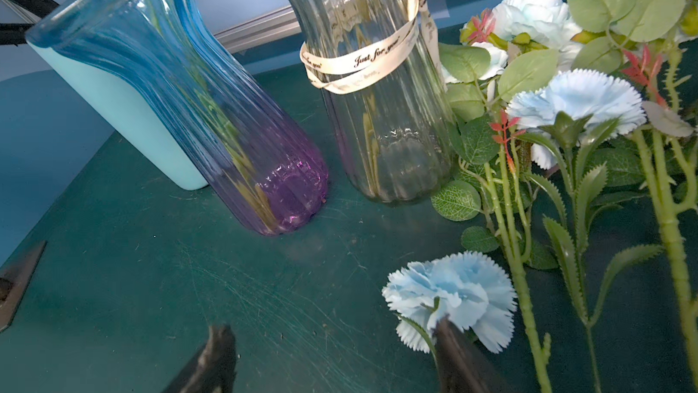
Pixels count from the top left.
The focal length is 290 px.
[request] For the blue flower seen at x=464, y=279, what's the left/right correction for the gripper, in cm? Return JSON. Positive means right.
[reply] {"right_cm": 7.6}
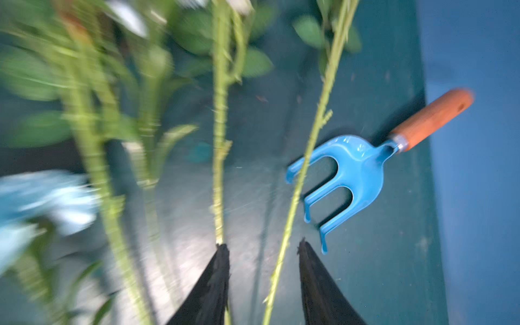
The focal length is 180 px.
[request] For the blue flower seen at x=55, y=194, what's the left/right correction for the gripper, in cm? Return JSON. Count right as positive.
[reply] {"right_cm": -13.3}
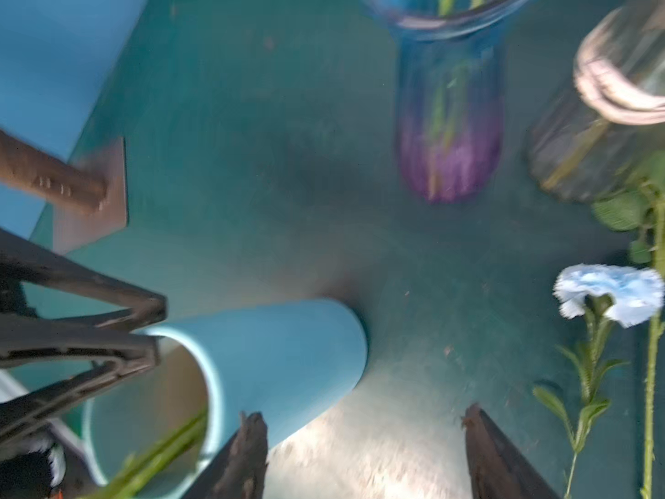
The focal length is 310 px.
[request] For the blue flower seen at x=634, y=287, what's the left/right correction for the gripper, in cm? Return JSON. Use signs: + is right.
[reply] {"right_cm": 21.6}
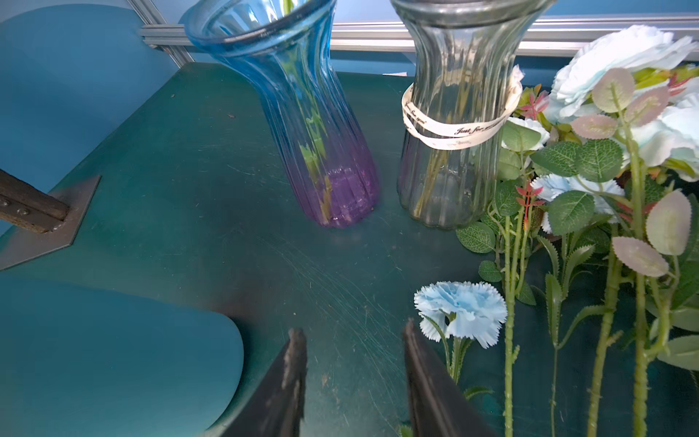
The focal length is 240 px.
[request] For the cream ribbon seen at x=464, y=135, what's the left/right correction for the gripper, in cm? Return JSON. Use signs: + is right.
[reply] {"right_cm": 8.4}
